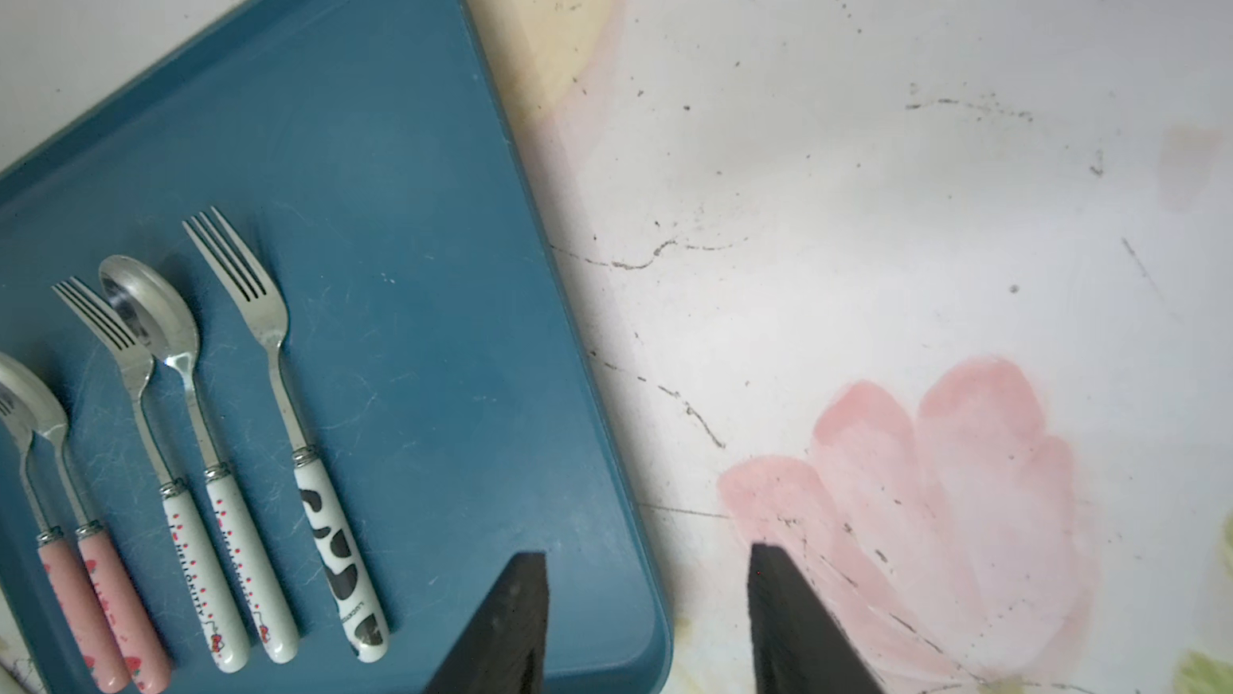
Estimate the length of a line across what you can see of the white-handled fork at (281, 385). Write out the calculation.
Physical span ≈ 18.9 cm
Opposite edges: (212, 209), (386, 650)
Apparent span = √((386 − 212)² + (650 − 209)²) = 474 px
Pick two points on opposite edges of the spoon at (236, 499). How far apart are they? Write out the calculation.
Physical span ≈ 17.3 cm
Opposite edges: (127, 256), (299, 638)
Apparent span = √((299 − 127)² + (638 − 256)²) = 419 px
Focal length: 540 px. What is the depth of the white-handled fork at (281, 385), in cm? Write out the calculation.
Depth = focal length × physical span / apparent span = 540 × 18.9 / 474 = 21.5 cm
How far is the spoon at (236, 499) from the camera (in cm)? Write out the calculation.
Depth = focal length × physical span / apparent span = 540 × 17.3 / 419 = 22.3 cm
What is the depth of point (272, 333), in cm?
22.2
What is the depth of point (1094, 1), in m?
0.136
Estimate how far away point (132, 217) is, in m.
0.238
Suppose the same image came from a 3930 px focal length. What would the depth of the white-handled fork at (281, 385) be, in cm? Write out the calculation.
Depth = focal length × physical span / apparent span = 3930 × 18.9 / 474 = 156.7 cm
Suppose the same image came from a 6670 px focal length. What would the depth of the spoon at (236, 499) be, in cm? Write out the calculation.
Depth = focal length × physical span / apparent span = 6670 × 17.3 / 419 = 275.4 cm
